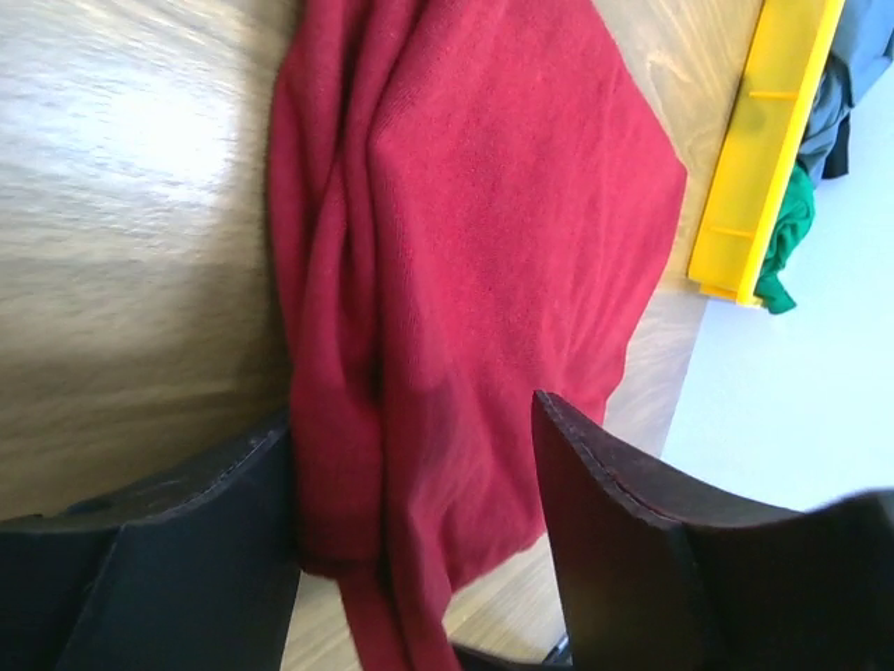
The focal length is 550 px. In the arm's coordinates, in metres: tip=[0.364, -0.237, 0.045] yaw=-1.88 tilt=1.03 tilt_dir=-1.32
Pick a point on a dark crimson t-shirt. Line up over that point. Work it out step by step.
Dark crimson t-shirt: pixel (475, 210)
Spot straight below the gripper: (429, 402)
Offset right in the picture ~ 0.034 m
Offset up in the picture ~ 0.045 m
Picture right, in the arm's axes = (cos(yaw), sin(yaw)) = (cos(-1.88), sin(-1.88)) = (-0.304, -0.953)
Picture up, in the arm's axes = (-sin(yaw), cos(yaw)) = (0.953, -0.304)
Move = offset right * picture right + offset up * picture up = 0.034 * (-0.304, -0.953) + 0.045 * (0.953, -0.304) = (0.033, -0.046) m
New position = tip + move = (0.364, -0.237) + (0.033, -0.046) = (0.397, -0.283) m
Length of the move = sqrt(0.033**2 + (-0.046)**2) = 0.057 m
Lined up to begin with (within 0.02 m)? 0.057 >= 0.02, so no
